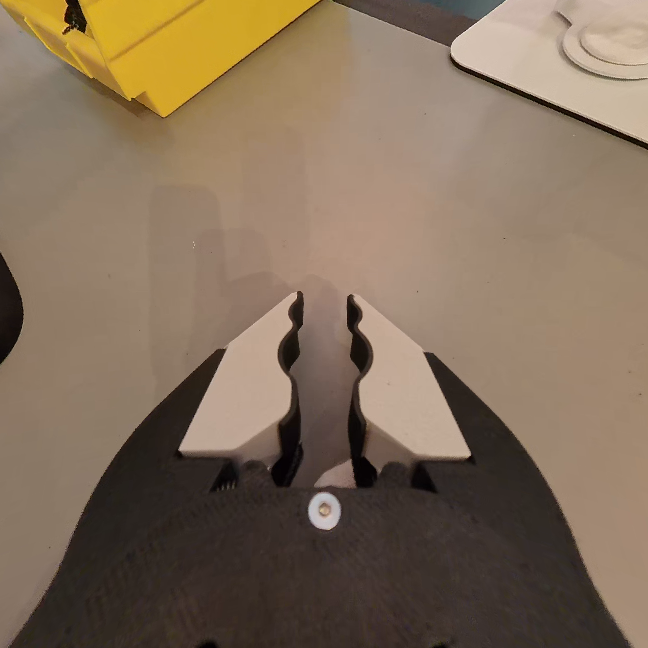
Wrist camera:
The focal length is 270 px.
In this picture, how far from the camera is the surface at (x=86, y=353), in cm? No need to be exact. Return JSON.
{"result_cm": 17}

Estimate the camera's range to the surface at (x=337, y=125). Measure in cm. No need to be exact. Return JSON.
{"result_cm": 23}

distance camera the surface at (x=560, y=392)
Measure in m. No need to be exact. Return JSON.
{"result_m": 0.14}

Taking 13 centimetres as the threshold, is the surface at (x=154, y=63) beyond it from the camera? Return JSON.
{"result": true}

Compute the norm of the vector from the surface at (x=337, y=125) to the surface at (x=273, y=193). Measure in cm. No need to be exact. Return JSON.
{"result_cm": 9}

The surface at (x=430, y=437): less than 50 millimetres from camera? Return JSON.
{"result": false}

